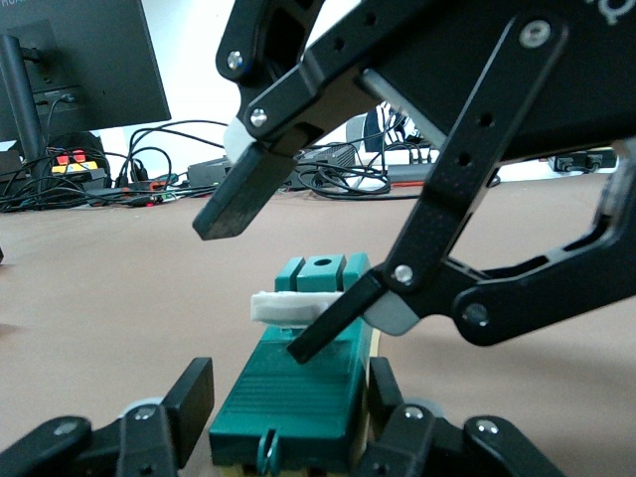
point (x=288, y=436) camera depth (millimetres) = 109
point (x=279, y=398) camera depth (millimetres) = 124
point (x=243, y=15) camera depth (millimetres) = 125
